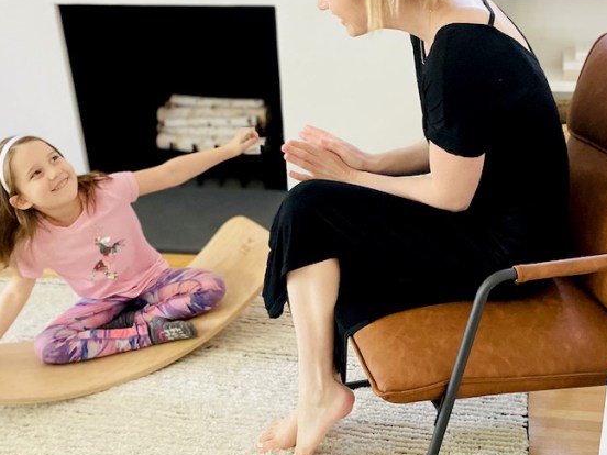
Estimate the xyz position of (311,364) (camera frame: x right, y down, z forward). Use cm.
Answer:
(2, 28, 169)

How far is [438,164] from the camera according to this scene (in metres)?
1.47

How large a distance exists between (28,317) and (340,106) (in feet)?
4.21

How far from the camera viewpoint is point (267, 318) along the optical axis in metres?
2.41

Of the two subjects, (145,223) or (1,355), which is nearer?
(1,355)

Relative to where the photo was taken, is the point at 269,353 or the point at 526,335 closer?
the point at 526,335

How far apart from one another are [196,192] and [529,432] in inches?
73.0

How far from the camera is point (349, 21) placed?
1.59 metres

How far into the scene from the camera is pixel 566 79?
278cm

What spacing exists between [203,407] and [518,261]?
892 millimetres

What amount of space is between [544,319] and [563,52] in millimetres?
1696

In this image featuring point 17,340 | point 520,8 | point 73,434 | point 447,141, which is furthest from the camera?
point 520,8

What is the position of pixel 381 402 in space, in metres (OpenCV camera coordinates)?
(0.19, 0.42, 2.00)

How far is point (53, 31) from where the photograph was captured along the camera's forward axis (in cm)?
320

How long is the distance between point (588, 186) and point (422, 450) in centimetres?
68

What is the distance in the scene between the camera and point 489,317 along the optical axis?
1.54 meters

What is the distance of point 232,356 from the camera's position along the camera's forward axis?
2.25 meters

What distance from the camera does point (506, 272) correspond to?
1.31 m

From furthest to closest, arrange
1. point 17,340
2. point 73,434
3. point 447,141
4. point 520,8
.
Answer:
point 520,8, point 17,340, point 73,434, point 447,141

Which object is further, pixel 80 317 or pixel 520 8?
pixel 520 8

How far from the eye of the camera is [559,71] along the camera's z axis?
2.87 metres

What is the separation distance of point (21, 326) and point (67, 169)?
649 mm

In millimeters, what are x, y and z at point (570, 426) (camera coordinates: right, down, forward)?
(612, 459, 1867)
